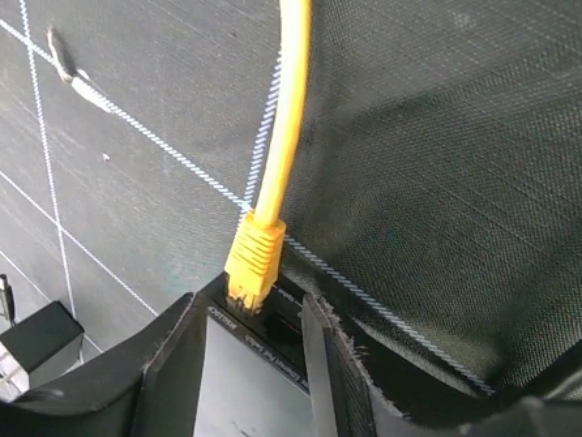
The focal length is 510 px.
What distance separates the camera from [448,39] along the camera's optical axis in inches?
3.77

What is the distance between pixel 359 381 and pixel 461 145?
51mm

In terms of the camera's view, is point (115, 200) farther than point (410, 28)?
Yes

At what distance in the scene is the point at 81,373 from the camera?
81mm

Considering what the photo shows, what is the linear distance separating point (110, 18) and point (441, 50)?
0.102m

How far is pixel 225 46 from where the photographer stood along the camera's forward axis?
0.424ft

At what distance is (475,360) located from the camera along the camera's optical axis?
0.130 m

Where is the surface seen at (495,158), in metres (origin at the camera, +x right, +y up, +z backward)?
(0.039, 0.012, -0.101)

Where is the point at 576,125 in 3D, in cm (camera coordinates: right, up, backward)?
(4.9, 1.6, -9.0)

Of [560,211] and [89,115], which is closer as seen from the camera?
[560,211]

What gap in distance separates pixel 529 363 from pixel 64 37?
0.560 feet

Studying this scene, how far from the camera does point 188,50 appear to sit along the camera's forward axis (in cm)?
13.8

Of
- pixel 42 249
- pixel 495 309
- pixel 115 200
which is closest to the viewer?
pixel 495 309

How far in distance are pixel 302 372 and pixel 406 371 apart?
5.7 cm

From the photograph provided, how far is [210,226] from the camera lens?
174 mm

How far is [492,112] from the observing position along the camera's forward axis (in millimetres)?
97

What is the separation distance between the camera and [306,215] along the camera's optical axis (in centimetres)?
14.2

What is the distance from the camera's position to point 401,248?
12.7cm

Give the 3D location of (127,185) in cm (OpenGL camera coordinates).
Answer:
(-6.3, 1.3, -19.5)

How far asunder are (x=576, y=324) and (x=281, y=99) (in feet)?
0.257

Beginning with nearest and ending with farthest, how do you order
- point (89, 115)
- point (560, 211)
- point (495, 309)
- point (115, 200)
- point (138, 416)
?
1. point (138, 416)
2. point (560, 211)
3. point (495, 309)
4. point (89, 115)
5. point (115, 200)

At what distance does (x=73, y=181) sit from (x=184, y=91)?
0.103 metres

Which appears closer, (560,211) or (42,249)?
(560,211)
